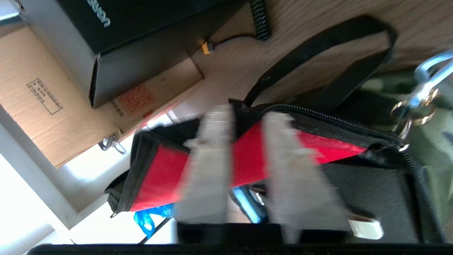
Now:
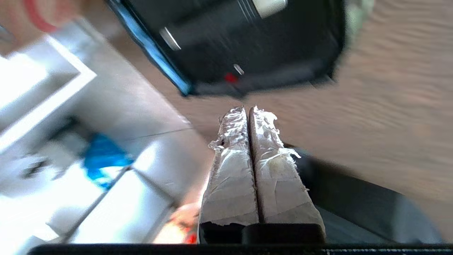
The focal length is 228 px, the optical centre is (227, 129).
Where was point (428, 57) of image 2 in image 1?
out of view
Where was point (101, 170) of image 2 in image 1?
[149, 217]
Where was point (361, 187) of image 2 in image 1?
out of view
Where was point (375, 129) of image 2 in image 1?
out of view
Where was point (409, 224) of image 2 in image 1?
out of view
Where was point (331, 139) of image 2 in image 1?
out of view
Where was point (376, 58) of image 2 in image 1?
out of view
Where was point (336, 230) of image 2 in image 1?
out of view
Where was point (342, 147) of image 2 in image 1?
out of view
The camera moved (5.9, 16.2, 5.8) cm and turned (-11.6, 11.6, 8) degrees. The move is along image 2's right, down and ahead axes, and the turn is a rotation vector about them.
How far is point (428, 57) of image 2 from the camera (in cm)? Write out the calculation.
In image 1: out of view, so can't triangulate
Estimated depth ≈ 31.7 cm
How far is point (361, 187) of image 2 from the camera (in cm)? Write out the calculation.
In image 1: out of view, so can't triangulate
Estimated depth ≈ 54.3 cm
